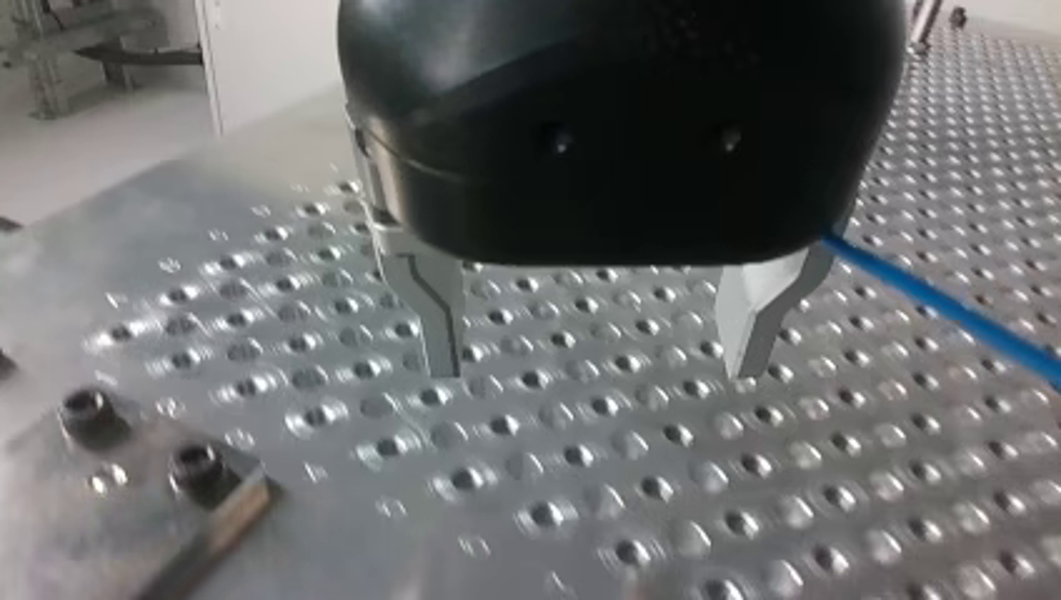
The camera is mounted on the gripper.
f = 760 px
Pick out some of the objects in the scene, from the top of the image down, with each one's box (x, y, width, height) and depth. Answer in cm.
- metal plate: [0, 32, 1061, 568]; 18.9 cm
- black bolt: [58, 388, 62, 54]; 16.6 cm
- metal plate: [0, 410, 270, 190]; 14.9 cm
- black bolt: [170, 442, 55, 56]; 16.1 cm

